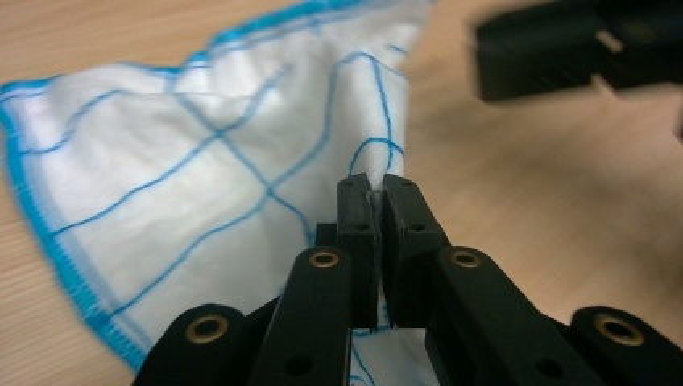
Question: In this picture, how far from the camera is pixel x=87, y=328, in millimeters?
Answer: I'd estimate 138 millimeters.

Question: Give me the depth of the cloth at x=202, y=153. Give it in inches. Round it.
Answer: That's 7 inches.

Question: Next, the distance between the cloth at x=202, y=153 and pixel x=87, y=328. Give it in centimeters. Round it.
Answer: approx 9 centimeters

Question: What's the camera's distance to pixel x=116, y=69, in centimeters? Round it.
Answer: It's about 19 centimeters away.

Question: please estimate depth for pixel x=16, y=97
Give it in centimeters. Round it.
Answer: I'd say 18 centimeters.

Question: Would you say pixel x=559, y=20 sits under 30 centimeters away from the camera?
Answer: yes

